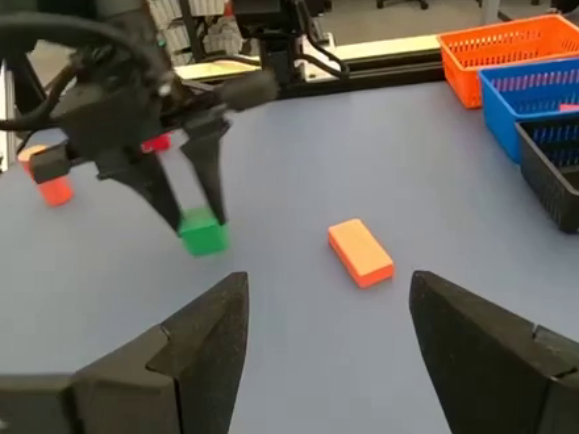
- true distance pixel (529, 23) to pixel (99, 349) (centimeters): 60.0
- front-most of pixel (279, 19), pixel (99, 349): pixel (99, 349)
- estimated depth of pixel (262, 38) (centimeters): 55.7
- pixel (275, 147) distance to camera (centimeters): 49.2
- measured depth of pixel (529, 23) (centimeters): 53.1
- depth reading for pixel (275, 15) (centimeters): 51.9
